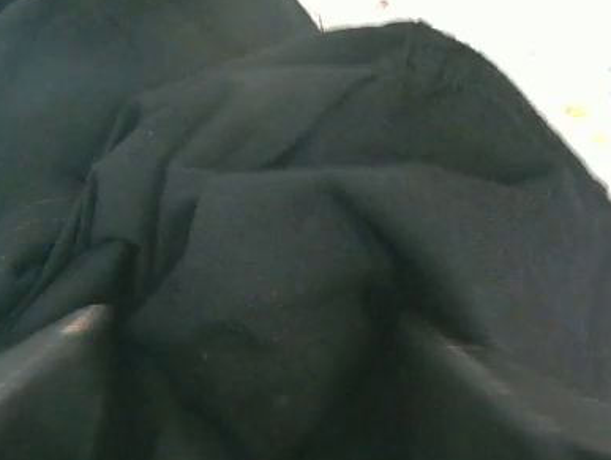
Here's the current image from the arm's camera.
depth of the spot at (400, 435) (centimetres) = 12.9
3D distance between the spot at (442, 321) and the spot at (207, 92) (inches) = 2.7
